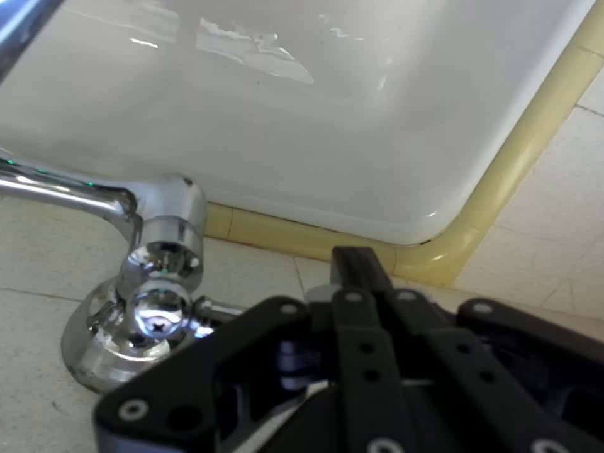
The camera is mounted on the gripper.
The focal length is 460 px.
Query: how about the handle at column 159, row 311, is it farther than 0.4 metres from the camera
Answer yes or no.
Result: no
Query: Say which is nearer to the lens: the spot at column 92, row 309 or the spot at column 145, row 314.
Result: the spot at column 145, row 314
Query: How big is the depth gap between the spot at column 470, row 248 and the spot at column 64, row 43?
Result: ~0.081 metres
Query: Please compute the straight-line distance between the handle at column 159, row 311 and the spot at column 24, row 136.
Result: ~0.264 metres
Query: Estimate the true distance between the spot at column 64, row 43 and the spot at column 145, row 314.
Result: ~0.286 metres
Query: What distance separates the spot at column 556, row 46 from the spot at column 67, row 179?
Result: ~0.353 metres
Query: How far from the camera would you say the spot at column 556, row 46 is?
Result: ~0.359 metres
Query: Find out if the spot at column 67, row 179 is farther than 0.1 metres from the camera
Answer yes or no.
Result: yes
